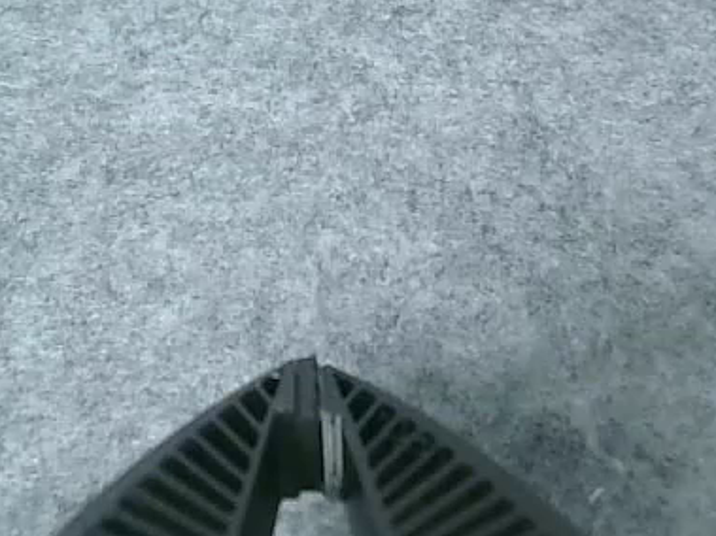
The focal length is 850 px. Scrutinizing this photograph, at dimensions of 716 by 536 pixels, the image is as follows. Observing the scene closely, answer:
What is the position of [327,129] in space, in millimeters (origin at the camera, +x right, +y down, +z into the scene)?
(-8, -35, 215)

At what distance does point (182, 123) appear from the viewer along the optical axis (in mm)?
218

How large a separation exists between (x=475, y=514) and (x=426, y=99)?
0.142 m

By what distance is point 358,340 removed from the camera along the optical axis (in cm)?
18.8

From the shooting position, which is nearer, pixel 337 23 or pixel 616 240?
pixel 616 240

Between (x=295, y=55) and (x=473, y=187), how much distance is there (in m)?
0.062

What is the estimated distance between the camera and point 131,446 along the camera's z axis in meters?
0.179

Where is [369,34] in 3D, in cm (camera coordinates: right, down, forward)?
(0.3, -6.3, 23.0)

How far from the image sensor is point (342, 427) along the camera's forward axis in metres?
0.116

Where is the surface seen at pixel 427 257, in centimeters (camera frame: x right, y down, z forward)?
(1.6, -0.2, 19.7)

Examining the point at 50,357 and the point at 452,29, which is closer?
the point at 50,357

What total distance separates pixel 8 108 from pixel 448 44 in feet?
0.382

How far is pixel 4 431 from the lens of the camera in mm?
182

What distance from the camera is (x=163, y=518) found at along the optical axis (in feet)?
0.319

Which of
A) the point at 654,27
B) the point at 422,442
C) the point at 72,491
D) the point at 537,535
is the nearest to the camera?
the point at 537,535

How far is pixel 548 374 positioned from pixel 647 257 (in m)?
0.038

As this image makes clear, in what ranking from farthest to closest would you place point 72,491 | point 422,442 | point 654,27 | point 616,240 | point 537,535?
1. point 654,27
2. point 616,240
3. point 72,491
4. point 422,442
5. point 537,535

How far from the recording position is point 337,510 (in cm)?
17.2

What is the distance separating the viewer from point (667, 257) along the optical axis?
0.637 ft

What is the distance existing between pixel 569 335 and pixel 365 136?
0.071 m

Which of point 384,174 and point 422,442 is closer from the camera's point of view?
point 422,442

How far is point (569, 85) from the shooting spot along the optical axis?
21.9 cm

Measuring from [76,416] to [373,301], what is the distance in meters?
0.068
